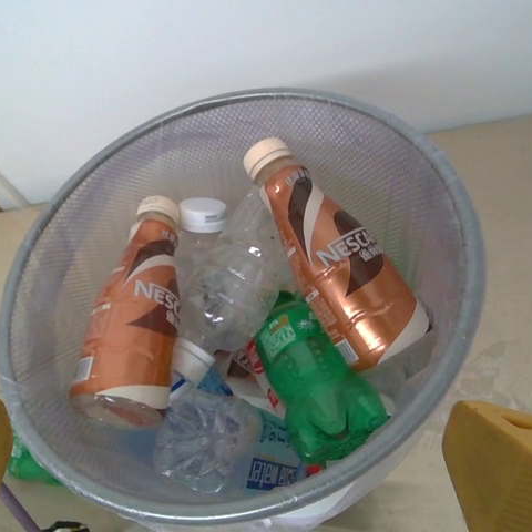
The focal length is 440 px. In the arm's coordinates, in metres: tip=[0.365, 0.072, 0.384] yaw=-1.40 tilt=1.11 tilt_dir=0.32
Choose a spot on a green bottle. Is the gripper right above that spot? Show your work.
Green bottle: at (315, 382)
Where the gripper would land: (294, 486)
Offset right in the picture ≈ 0.004 m
Offset up in the picture ≈ 0.071 m
Picture right, in the arm's axes = (cos(yaw), sin(yaw)) = (cos(-1.40), sin(-1.40)) = (0.170, -0.985)
Picture up, in the arm's axes = (-sin(yaw), cos(yaw)) = (0.985, 0.170)
Move = offset right × picture right + offset up × picture up = 0.004 × (0.170, -0.985) + 0.071 × (0.985, 0.170) = (0.071, 0.008) m
New position = tip + move = (0.365, 0.072) + (0.071, 0.008) = (0.436, 0.080) m
Distance to move = √(0.071² + 0.008²) = 0.071 m
Lined up (within 0.02 m)? 0.071 ≥ 0.02, so no
